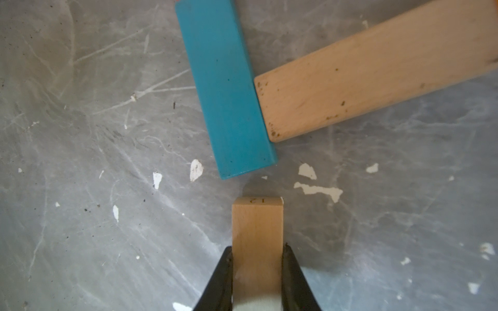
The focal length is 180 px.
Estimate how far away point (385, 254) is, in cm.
8.5
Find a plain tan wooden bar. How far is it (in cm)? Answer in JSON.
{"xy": [257, 218], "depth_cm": 8.2}
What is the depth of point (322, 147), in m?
0.09
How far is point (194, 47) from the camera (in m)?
0.09
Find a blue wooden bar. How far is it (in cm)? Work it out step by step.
Location: (226, 89)
Opposite edges: (197, 91), (254, 76)
Span in the image = √((254 − 197)² + (91 − 76)²) = 59 px
Physical span ≈ 3.0 cm
Distance = focal length × physical span / span in the image = 180 × 3.0 / 59 = 9.2 cm
